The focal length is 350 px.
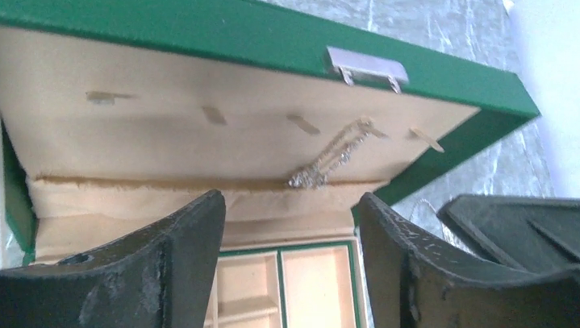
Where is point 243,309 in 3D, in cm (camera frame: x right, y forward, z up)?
(-3.4, 25.8, -10.6)

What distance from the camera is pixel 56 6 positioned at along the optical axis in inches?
3.10

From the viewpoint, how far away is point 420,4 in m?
0.524

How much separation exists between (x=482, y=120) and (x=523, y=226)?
0.065 meters

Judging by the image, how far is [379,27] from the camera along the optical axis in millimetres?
466

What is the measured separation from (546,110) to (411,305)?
29.27 inches

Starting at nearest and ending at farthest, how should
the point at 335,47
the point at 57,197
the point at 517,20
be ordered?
1. the point at 335,47
2. the point at 57,197
3. the point at 517,20

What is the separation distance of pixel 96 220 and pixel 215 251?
0.374ft

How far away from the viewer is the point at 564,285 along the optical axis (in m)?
0.036

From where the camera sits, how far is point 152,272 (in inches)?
3.19

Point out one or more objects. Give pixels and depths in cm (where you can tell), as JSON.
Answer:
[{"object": "green box lid", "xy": [206, 18], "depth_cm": 9.4}, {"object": "thin chain", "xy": [331, 158]}]

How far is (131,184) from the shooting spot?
0.183 meters

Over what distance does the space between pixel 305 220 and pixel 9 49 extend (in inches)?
8.58

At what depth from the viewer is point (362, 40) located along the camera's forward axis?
125 millimetres

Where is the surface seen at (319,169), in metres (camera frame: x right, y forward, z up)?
(0.018, 0.211, -0.003)

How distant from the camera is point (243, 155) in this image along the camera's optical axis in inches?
7.12

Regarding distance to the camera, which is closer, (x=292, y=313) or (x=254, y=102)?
(x=254, y=102)

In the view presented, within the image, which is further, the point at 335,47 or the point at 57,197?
the point at 57,197
